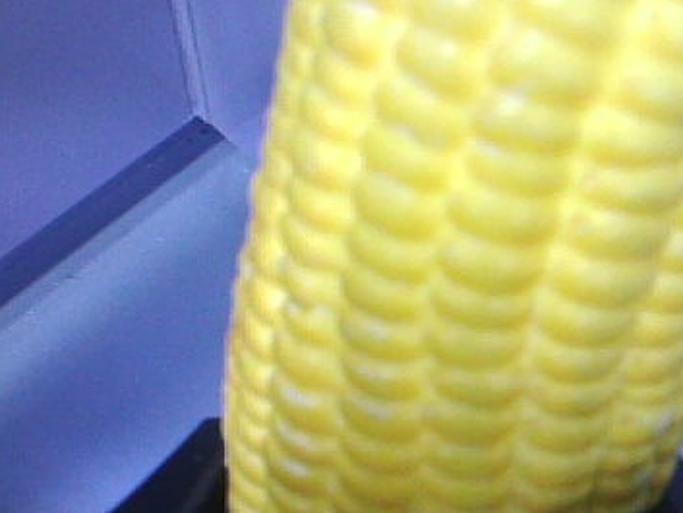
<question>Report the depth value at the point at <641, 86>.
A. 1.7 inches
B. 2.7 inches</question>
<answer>B</answer>
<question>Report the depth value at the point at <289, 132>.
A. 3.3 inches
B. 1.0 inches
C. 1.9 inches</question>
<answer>A</answer>
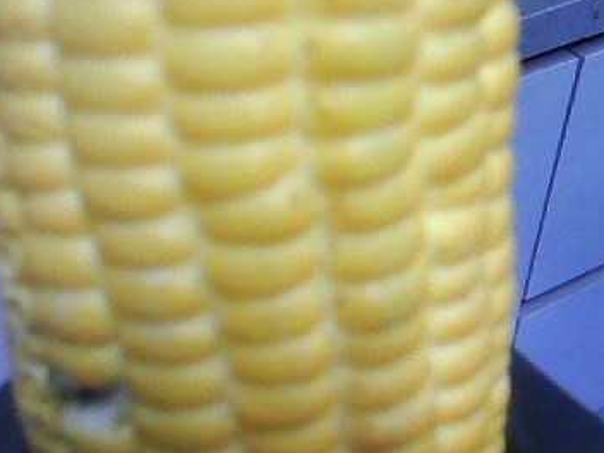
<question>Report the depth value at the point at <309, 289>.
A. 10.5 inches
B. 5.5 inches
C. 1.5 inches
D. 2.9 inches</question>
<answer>D</answer>
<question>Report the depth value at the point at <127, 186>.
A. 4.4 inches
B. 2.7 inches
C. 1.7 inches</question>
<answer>B</answer>
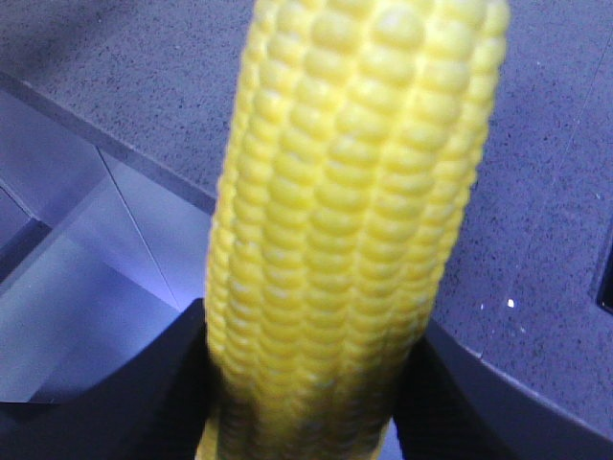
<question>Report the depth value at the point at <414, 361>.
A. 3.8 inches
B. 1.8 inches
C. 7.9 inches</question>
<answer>A</answer>
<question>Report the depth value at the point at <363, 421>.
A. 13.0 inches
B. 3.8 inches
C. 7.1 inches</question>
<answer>B</answer>
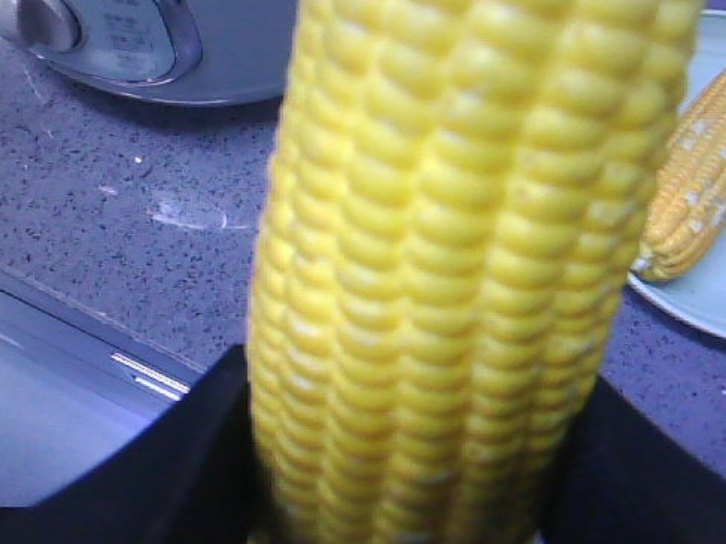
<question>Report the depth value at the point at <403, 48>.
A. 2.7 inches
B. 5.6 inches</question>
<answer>A</answer>
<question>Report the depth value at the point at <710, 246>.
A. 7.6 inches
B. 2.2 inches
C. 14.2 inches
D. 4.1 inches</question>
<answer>C</answer>
